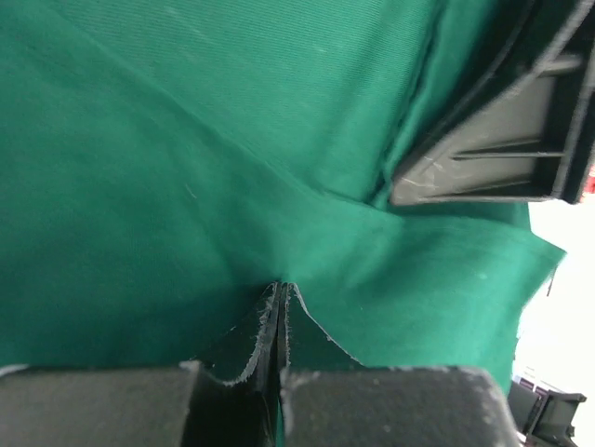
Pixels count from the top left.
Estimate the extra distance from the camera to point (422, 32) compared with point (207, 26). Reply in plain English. About 64 mm further away.
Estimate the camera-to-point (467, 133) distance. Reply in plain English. That's 166 mm.
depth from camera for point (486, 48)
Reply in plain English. I'd estimate 169 mm.
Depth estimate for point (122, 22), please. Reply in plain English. 88 mm or so.
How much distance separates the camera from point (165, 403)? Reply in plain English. Close to 31 mm.
